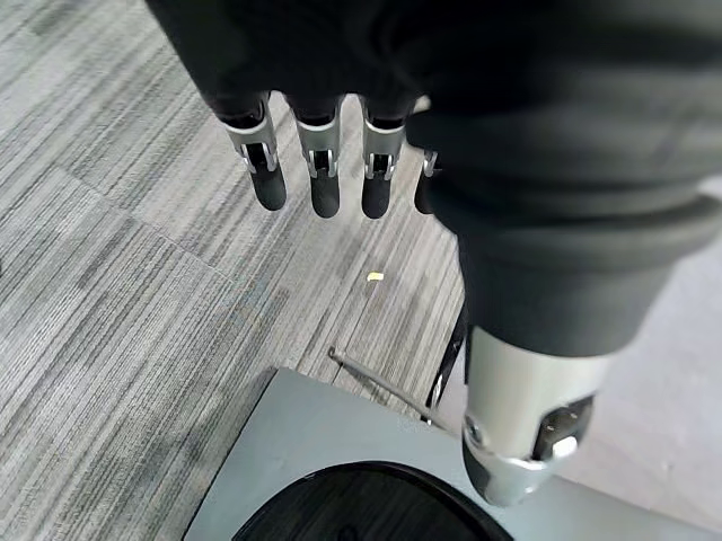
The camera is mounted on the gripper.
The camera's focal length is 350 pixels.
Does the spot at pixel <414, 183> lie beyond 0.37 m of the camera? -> yes
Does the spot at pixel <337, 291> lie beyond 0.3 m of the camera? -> yes
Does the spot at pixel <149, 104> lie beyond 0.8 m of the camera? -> no
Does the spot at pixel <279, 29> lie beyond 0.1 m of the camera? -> no
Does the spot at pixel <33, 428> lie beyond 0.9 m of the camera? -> no
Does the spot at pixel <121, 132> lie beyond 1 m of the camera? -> no
